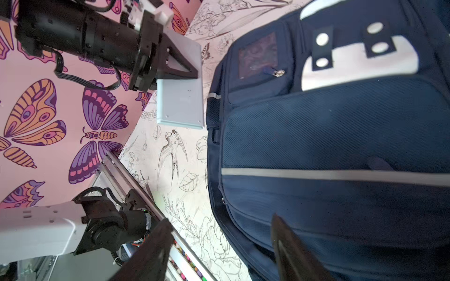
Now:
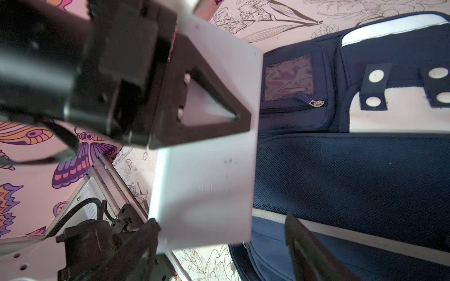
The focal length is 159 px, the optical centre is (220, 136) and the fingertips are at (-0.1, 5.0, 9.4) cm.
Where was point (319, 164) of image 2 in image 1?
[276, 122]
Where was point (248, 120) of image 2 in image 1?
[196, 73]
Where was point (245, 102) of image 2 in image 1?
[194, 64]
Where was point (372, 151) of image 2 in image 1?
[317, 103]
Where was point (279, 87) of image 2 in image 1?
[251, 65]
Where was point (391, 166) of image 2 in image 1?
[331, 112]
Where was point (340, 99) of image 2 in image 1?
[297, 66]
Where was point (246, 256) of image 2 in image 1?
[225, 212]
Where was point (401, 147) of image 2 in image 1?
[338, 95]
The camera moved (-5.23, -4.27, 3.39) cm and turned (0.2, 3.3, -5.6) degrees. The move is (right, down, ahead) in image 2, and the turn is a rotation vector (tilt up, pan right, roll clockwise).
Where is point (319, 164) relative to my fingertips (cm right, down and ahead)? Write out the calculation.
Same point in image 1: (276, 122)
Lens distortion: small
Without the rotation = (276, 122) rotated by (-0.2, -3.3, 5.6) degrees = (267, 128)
Disparity in x = 267 - 319 = -52 px
Pixels from centre = 267 - 220 = 47 px
Depth = (focal length * move right - pixels from centre * move ahead) / disparity = (159 * (-5.23) - 47 * 3.39) / (-52) = (-831.57 - 159.33) / (-52) = -990.9 / (-52) = 19.1 cm
Right of the camera ~ 11.9 cm
Down from the camera ~ 3.1 cm
Offset = (right, down, depth) - fingertips = (11.9, 3.1, 19.1) - (-0.1, 5.0, 9.4) = (12.0, -1.9, 9.7) cm
Is that point where the fingertips would close? no
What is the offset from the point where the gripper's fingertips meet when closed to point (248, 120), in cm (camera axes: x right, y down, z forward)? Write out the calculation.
Same point in image 1: (196, 73)
Lens distortion: small
Without the rotation = (196, 73) rotated by (-0.2, -3.3, 5.6) degrees = (193, 71)
Disparity in x = 193 - 248 = -55 px
Pixels from centre = 193 - 220 = -27 px
Depth = (focal length * move right - pixels from centre * move ahead) / disparity = (159 * (-5.23) - (-27) * 3.39) / (-55) = (-831.57 - (-91.53)) / (-55) = -740.04 / (-55) = 13.5 cm
Right of the camera = (x - centre x) * depth / focal length = (248 - 220) * 13.5 / 159 = 2.4 cm
Down from the camera = (y - centre y) * depth / focal length = (120 - 136) * 13.5 / 159 = -1.4 cm
Offset = (right, down, depth) - fingertips = (2.4, -1.4, 13.5) - (-0.1, 5.0, 9.4) = (2.5, -6.4, 4.1) cm
Is that point where the fingertips would close? no
